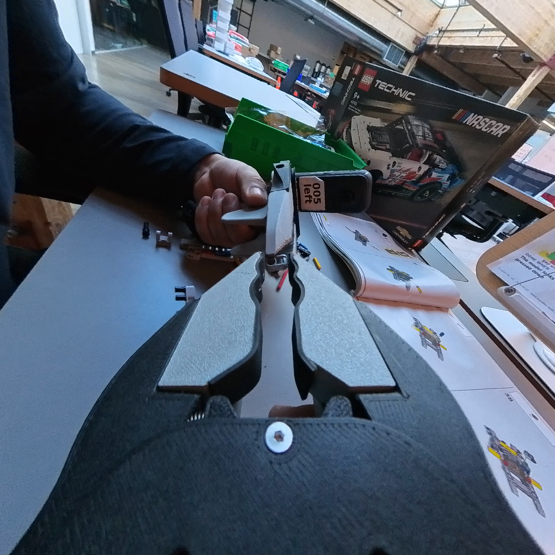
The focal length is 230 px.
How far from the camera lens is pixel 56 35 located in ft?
0.787

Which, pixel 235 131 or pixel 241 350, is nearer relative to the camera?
pixel 241 350

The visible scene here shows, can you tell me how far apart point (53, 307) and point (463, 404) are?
392mm

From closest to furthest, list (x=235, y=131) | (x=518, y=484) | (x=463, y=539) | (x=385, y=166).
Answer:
(x=463, y=539) → (x=518, y=484) → (x=235, y=131) → (x=385, y=166)

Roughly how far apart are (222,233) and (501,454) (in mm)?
342

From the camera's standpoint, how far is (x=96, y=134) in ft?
0.910

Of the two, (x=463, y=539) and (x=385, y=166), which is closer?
(x=463, y=539)

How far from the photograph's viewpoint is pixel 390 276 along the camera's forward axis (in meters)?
0.342

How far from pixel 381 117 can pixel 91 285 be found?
0.648m

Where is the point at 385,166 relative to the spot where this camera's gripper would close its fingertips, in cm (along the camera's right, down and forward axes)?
(25.3, -24.4, 39.1)

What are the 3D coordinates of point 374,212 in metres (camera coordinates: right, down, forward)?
(0.240, -0.161, 0.577)

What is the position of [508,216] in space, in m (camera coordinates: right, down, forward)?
(1.520, -0.404, 1.530)

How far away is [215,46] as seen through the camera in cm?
305.5

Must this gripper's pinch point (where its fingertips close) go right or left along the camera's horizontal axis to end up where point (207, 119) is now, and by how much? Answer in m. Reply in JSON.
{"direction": "left", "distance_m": 0.260}

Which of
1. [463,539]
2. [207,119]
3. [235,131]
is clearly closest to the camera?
[463,539]

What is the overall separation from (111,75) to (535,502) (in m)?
4.946

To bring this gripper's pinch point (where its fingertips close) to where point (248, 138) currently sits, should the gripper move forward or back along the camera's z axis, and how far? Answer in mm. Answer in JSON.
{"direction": "forward", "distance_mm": 293}

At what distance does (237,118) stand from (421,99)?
37.1 centimetres

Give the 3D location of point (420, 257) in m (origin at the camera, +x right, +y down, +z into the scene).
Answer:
(0.314, -0.044, 0.512)

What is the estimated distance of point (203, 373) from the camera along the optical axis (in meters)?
0.067

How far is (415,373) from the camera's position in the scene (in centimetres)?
6.8

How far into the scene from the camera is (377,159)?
561 mm

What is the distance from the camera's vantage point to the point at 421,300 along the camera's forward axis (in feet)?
1.136

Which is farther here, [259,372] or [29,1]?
[29,1]

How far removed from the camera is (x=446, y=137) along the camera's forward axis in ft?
1.437

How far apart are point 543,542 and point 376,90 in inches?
28.91

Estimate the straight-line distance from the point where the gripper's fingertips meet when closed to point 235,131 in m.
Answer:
0.390
